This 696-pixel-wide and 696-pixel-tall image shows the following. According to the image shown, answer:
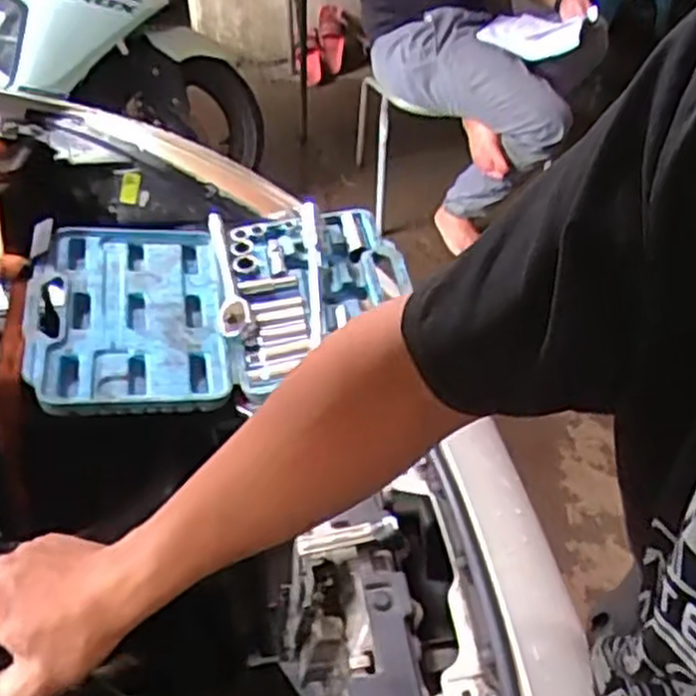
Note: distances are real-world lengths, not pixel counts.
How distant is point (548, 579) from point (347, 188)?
210.4 centimetres

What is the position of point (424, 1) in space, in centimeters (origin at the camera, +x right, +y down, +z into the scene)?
(20.1, -91.3, 202.3)

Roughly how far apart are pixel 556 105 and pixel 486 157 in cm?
22.7

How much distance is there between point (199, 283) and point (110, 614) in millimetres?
456

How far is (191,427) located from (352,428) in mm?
495

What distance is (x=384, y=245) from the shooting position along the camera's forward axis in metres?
0.88

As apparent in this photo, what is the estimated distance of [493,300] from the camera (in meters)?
0.36

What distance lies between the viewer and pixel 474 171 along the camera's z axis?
2.10m

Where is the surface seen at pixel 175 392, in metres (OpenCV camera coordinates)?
(-0.165, 0.042, 0.761)

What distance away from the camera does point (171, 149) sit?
3.330ft

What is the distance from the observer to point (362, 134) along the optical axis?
2612 mm

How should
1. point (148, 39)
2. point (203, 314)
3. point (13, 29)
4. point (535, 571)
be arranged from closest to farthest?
point (535, 571), point (203, 314), point (13, 29), point (148, 39)

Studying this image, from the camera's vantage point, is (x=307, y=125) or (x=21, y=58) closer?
(x=21, y=58)

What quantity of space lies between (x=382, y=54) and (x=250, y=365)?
5.066ft

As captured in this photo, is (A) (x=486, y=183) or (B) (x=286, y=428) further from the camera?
(A) (x=486, y=183)

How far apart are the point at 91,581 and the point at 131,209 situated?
24.68 inches

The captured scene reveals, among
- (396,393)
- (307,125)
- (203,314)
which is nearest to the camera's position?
(396,393)

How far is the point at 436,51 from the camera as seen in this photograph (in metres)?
1.99

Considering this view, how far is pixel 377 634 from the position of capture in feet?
2.03

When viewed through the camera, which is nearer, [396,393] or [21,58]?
[396,393]

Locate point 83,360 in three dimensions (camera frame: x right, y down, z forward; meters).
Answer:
(-0.254, 0.012, 0.763)

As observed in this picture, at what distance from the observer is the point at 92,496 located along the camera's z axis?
0.91 meters

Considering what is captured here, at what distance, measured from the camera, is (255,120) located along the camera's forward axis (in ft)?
8.36
